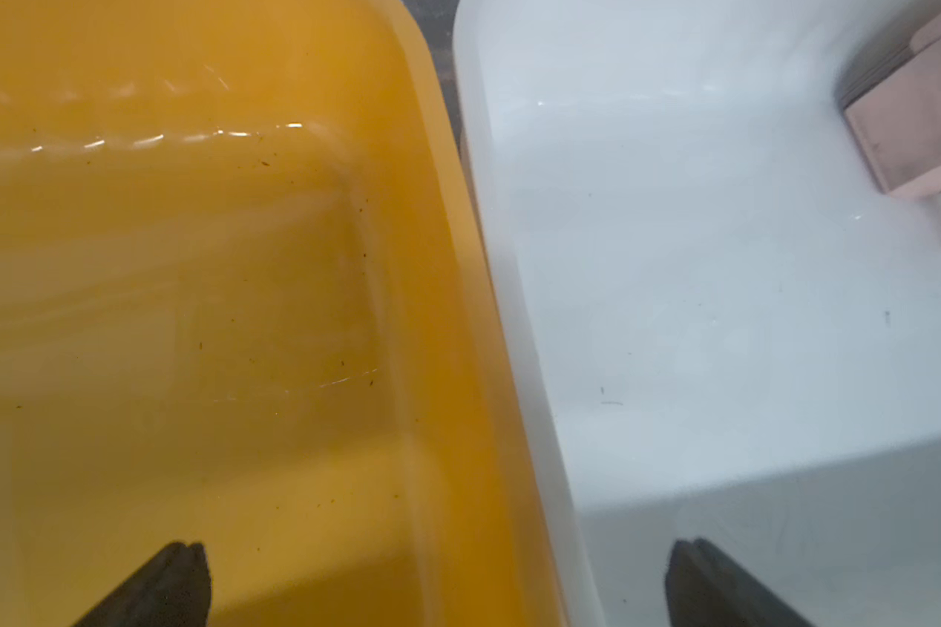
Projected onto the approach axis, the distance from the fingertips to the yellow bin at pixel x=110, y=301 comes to 0.098 m.
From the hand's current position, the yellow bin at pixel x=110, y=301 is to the left.
